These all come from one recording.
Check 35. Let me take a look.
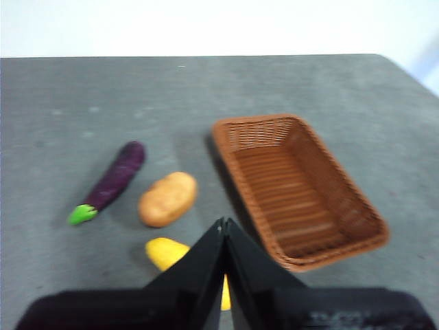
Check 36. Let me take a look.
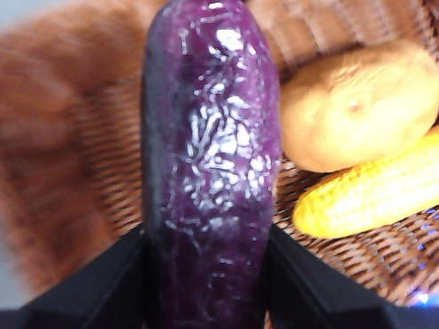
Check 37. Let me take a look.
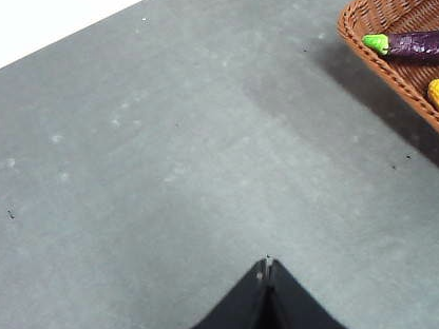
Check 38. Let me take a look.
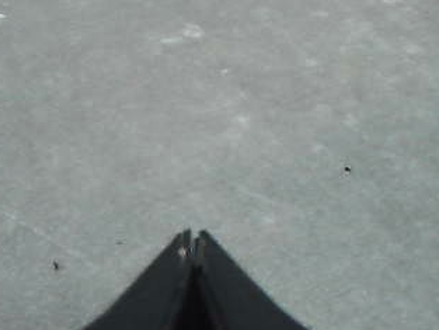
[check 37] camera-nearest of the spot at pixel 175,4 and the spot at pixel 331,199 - the spot at pixel 331,199
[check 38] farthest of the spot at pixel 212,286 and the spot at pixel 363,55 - the spot at pixel 363,55
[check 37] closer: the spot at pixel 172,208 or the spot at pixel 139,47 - the spot at pixel 172,208
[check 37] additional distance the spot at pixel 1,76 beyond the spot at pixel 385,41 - 222 mm
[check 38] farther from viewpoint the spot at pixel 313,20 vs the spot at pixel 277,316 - the spot at pixel 313,20
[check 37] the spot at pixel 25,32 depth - 785 mm
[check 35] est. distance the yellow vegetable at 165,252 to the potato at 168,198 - 73 mm
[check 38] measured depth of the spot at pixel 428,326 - 248 mm
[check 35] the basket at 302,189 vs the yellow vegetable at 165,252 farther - the basket
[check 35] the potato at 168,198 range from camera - 427 mm
